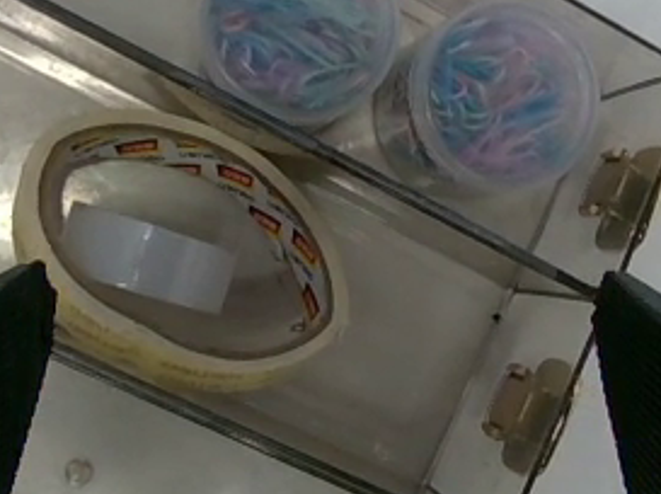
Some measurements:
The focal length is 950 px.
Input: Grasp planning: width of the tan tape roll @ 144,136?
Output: It's about 10.3 centimetres across.
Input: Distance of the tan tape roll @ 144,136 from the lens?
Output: Estimated at 29.4 centimetres.
